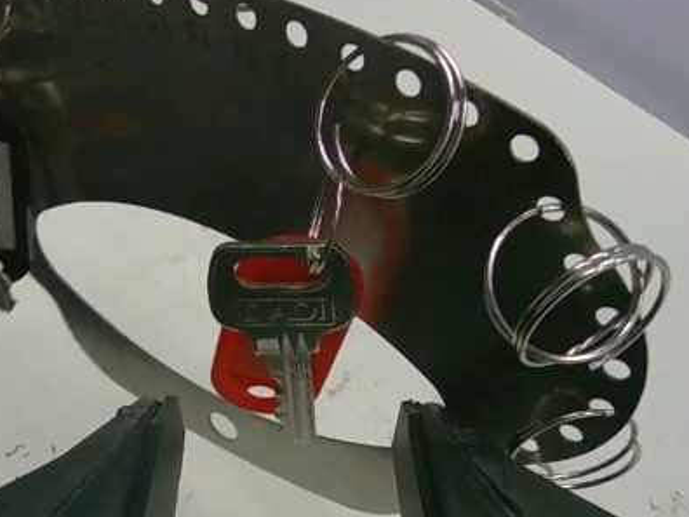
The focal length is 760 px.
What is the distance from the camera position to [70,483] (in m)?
0.093

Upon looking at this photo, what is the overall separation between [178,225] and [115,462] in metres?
0.352

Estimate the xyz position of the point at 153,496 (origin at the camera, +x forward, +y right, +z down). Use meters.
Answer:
(0.122, -0.032, 0.040)

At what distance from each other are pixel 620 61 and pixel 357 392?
1.673 feet

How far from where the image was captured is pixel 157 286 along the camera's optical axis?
0.406 metres

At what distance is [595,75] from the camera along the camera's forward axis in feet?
2.537

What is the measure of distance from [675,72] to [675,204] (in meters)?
0.181

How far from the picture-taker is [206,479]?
330 millimetres

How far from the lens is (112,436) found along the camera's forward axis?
11.5 cm

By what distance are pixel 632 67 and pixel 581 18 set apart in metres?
0.069

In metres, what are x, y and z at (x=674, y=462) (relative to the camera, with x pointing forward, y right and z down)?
(0.407, 0.177, 0.110)

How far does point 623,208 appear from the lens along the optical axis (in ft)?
1.879

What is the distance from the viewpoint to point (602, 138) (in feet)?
2.100

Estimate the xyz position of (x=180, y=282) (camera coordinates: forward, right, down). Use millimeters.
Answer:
(412, -91, 14)

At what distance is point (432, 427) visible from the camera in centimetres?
12.4

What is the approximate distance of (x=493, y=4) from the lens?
0.810 metres

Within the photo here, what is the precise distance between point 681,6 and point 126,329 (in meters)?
0.569
